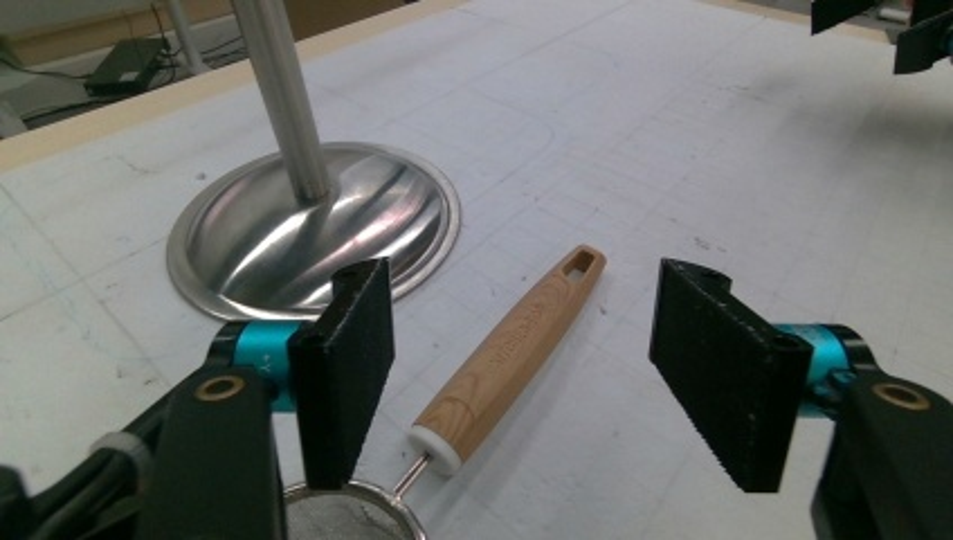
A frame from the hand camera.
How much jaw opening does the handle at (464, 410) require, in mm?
approximately 21 mm

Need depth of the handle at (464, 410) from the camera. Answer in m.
approximately 0.159 m

